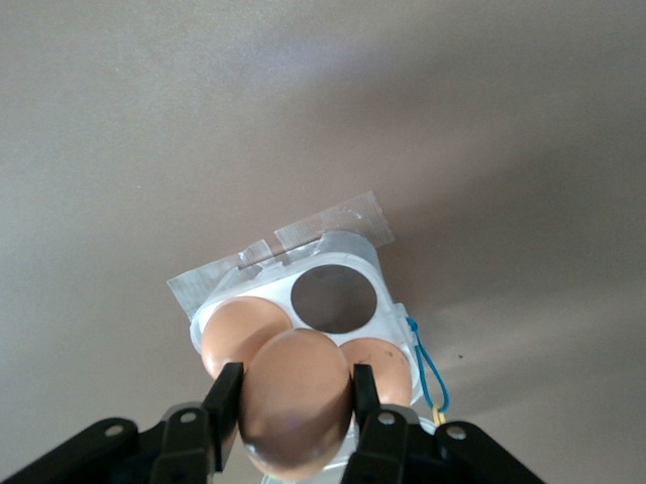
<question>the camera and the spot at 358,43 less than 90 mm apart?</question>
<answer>No.</answer>
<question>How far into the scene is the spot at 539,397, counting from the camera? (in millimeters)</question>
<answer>About 239 mm.</answer>
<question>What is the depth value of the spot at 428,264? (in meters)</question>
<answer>About 0.208 m.</answer>
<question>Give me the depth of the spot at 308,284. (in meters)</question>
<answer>About 0.181 m.</answer>
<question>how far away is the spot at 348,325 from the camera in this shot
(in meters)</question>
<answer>About 0.189 m.</answer>
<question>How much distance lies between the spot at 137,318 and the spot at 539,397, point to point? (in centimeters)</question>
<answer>About 25.0 cm.</answer>
